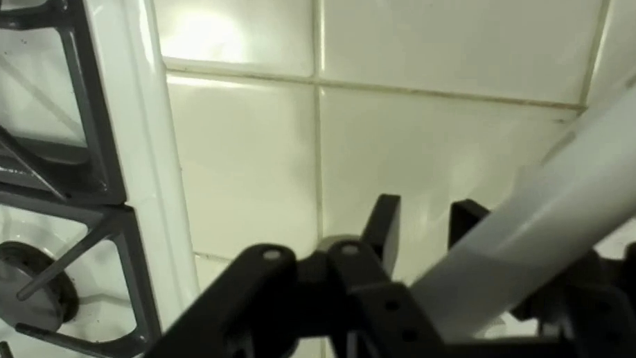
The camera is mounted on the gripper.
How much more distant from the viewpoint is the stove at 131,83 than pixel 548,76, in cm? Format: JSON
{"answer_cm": 8}
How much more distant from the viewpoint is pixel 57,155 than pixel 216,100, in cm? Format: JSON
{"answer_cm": 9}
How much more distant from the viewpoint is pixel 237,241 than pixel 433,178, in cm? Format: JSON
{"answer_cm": 6}
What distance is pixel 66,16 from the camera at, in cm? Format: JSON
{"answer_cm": 26}
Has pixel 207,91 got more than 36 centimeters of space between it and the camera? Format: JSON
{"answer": false}
